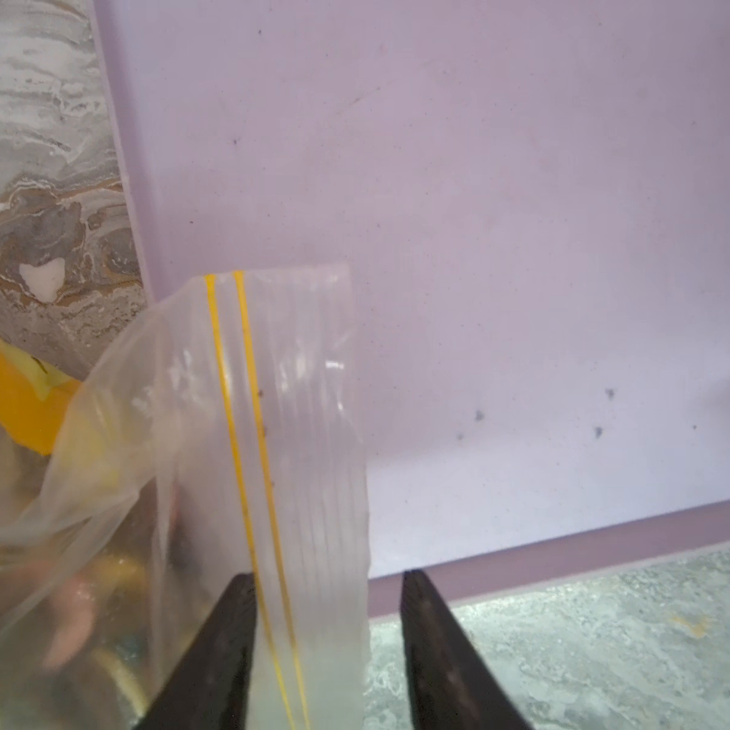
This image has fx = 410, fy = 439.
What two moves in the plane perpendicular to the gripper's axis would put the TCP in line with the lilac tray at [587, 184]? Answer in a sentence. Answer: To center the lilac tray at [587, 184] on the tool axis, the gripper moves 10.1 centimetres right and 7.3 centimetres up.
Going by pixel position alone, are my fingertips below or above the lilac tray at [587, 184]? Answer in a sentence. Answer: In the frame, the fingertips are below the lilac tray at [587, 184].
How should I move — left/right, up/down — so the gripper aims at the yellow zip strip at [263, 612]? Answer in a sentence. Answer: Getting the TCP in line with the yellow zip strip at [263, 612] takes 1.7 centimetres left and 1.1 centimetres down.
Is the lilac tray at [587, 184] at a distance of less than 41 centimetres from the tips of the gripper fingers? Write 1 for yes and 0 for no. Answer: 1
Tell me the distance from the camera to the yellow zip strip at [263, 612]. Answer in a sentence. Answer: In this image, the depth of the yellow zip strip at [263, 612] is roughly 10.3 centimetres.
